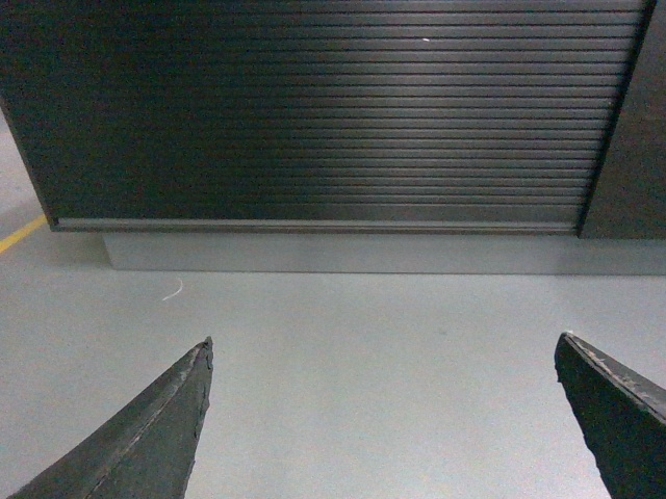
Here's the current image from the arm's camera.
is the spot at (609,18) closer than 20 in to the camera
no
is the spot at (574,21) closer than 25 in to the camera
no
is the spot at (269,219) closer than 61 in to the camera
yes
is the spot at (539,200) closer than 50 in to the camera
yes
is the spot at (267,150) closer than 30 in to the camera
no
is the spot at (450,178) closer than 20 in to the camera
no
